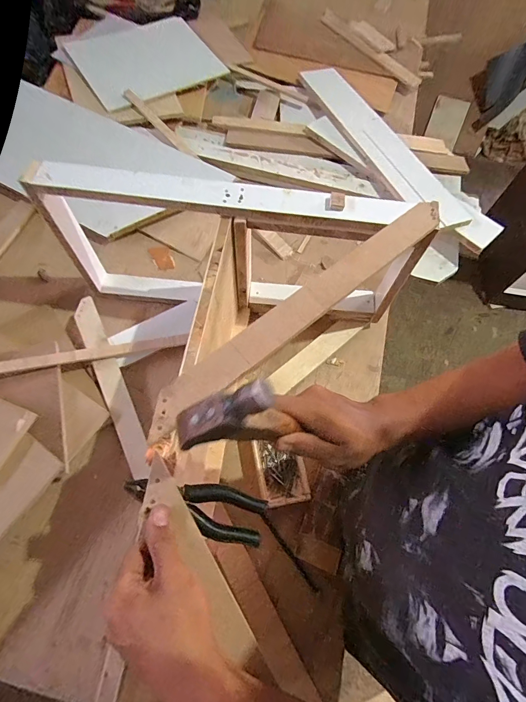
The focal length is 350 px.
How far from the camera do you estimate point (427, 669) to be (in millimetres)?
258

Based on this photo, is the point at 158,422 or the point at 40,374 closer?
the point at 158,422

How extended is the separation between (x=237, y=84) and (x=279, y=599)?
4.092ft

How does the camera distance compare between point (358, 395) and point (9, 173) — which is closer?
point (358, 395)

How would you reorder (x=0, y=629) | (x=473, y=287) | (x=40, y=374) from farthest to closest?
(x=473, y=287) → (x=40, y=374) → (x=0, y=629)

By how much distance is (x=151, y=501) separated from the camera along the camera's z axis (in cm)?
33.0

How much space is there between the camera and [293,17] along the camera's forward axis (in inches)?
45.11

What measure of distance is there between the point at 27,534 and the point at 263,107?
1121 millimetres

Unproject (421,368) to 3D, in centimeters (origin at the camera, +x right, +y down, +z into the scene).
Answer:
(64.5, 7.2, 144.1)

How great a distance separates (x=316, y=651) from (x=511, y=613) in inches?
16.18

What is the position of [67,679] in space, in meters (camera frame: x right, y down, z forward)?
(-0.265, 0.445, 0.480)

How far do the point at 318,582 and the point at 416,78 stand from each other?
1.337 metres

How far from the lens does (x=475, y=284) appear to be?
1.550 m

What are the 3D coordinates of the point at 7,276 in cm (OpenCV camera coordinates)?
(-53.7, -15.6, 74.3)

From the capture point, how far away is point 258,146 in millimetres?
938

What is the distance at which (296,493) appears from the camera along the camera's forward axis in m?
0.586

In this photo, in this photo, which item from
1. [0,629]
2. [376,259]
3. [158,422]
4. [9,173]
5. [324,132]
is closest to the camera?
[158,422]

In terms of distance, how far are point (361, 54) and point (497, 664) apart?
1.369 metres

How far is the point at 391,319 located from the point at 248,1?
4.121ft

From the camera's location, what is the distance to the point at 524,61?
1570mm

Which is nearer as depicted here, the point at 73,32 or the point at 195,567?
the point at 195,567

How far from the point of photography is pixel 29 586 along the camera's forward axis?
526 mm

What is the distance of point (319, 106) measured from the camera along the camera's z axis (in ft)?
3.277
